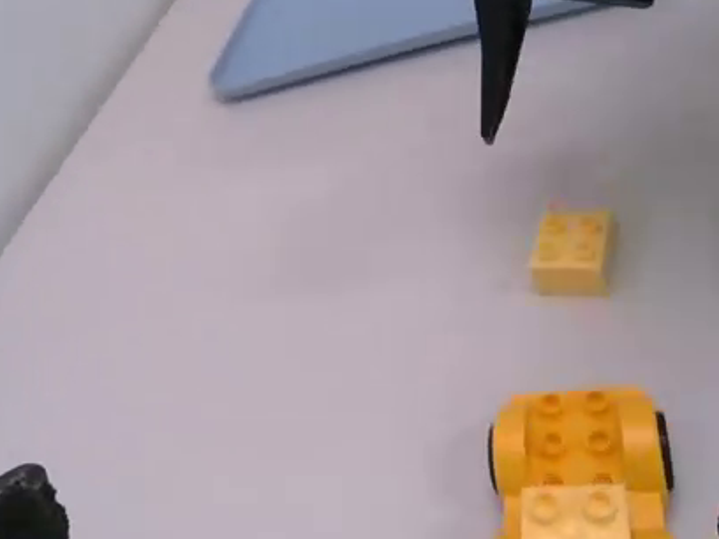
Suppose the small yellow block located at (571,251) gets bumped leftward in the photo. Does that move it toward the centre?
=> Yes.
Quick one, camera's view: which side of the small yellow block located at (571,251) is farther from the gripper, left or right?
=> Right.
